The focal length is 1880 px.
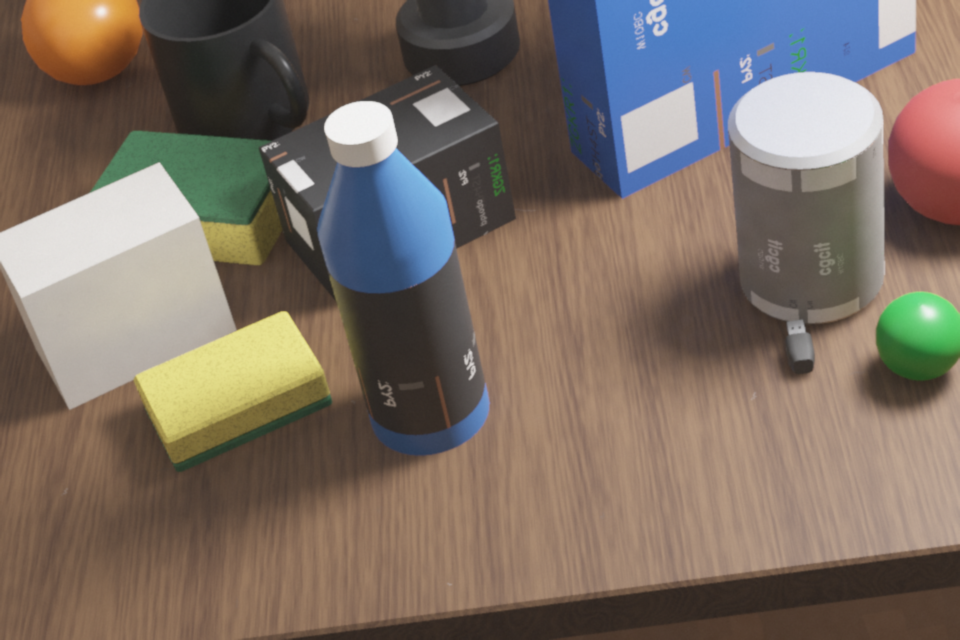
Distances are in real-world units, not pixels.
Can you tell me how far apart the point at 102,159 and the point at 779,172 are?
46.1cm

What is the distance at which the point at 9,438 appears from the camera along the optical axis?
0.991 meters

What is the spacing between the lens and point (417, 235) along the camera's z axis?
84.9 centimetres

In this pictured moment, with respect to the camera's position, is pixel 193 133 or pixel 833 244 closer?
pixel 833 244

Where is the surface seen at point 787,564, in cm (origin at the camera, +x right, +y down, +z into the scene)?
(13.9, 11.1, 85.2)

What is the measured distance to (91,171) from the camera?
1152 mm

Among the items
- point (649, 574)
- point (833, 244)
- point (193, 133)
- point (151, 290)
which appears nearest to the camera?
point (649, 574)

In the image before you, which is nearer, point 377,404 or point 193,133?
point 377,404

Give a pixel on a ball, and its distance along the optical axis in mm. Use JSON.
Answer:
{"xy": [919, 336], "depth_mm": 892}

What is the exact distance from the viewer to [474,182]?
1.024 meters

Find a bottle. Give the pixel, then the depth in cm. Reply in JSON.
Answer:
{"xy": [399, 289], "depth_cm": 86.0}

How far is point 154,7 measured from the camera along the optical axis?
113.5cm

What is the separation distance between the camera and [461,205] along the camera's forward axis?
3.376 ft

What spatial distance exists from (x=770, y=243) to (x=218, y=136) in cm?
37.1

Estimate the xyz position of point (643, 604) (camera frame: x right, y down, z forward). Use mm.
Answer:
(75, 130, 862)

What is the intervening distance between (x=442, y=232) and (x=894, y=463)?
0.239 m

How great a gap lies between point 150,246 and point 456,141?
0.171 metres

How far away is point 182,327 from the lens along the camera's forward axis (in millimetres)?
1005

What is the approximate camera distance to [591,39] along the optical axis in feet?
3.253
